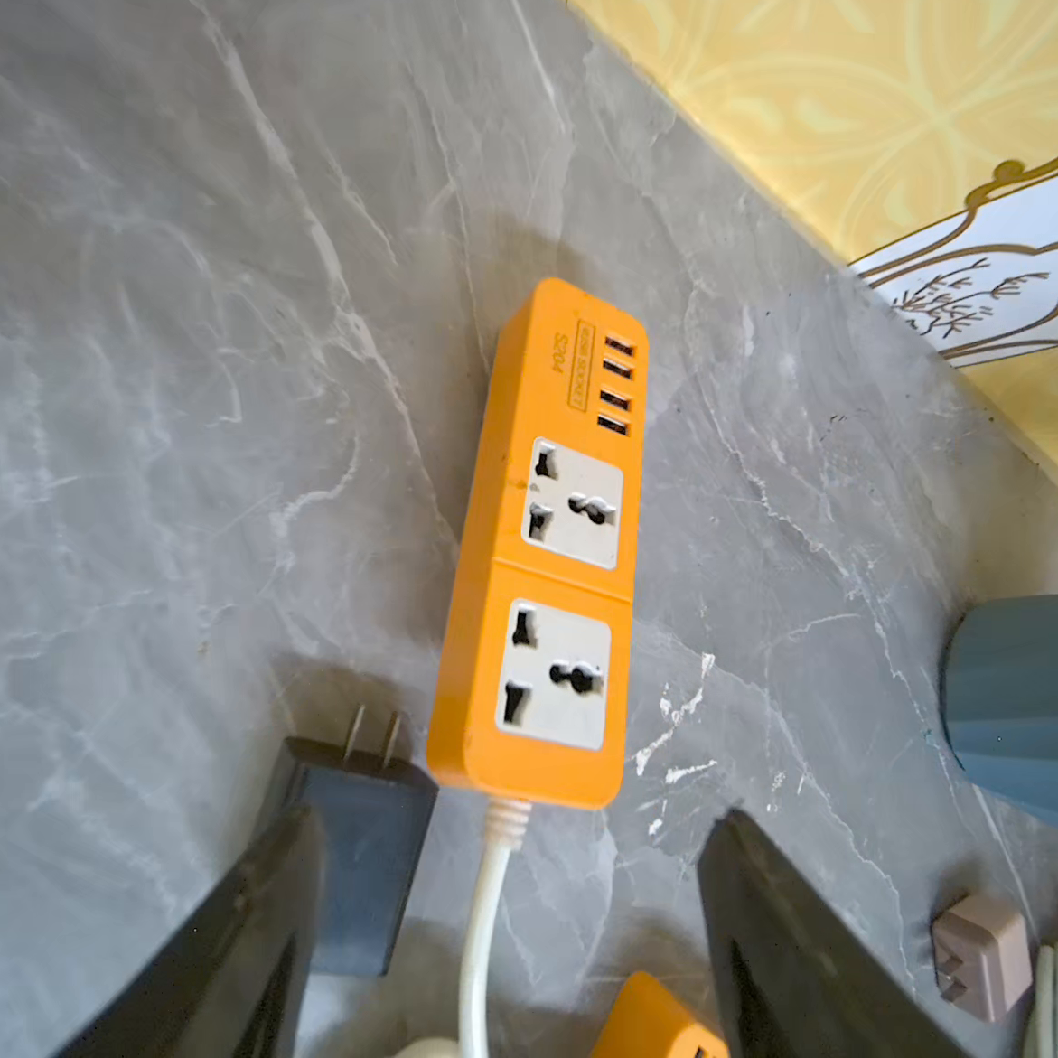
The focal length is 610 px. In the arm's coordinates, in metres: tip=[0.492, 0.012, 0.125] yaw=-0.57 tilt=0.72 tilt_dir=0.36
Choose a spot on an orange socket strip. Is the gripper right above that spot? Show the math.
Orange socket strip: at (527, 735)
Going straight down, the gripper lands at: (338, 691)
Error right in the picture ≈ 0.036 m
Error up in the picture ≈ -0.003 m
Picture right, in the arm's axes = (cos(yaw), sin(yaw)) = (cos(-0.57), sin(-0.57)) = (0.842, -0.540)
Picture up, in the arm's axes = (-sin(yaw), cos(yaw)) = (0.540, 0.842)
Move = error right * picture right + error up * picture up = 0.036 * (0.842, -0.540) + (-0.003) * (0.540, 0.842) = (0.029, -0.022) m
Target = tip + move = (0.492, 0.012) + (0.029, -0.022) = (0.521, -0.010) m
Length of the move = sqrt(0.029^2 + (-0.022)^2) = 0.036 m
Lined up (within 0.02 m)? 0.036 >= 0.02, so no
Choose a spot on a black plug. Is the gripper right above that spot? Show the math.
Black plug: at (369, 796)
Going straight down, the gripper lands at: (338, 691)
Error right in the picture ≈ 0.003 m
Error up in the picture ≈ -0.024 m
Picture right, in the arm's axes = (cos(yaw), sin(yaw)) = (cos(-0.57), sin(-0.57)) = (0.842, -0.540)
Picture up, in the arm's axes = (-sin(yaw), cos(yaw)) = (0.540, 0.842)
Move = error right * picture right + error up * picture up = 0.003 * (0.842, -0.540) + (-0.024) * (0.540, 0.842) = (-0.010, -0.022) m
Target = tip + move = (0.492, 0.012) + (-0.010, -0.022) = (0.482, -0.010) m
Length of the move = sqrt((-0.010)^2 + (-0.022)^2) = 0.024 m
Lined up (within 0.02 m)? 0.024 >= 0.02, so no
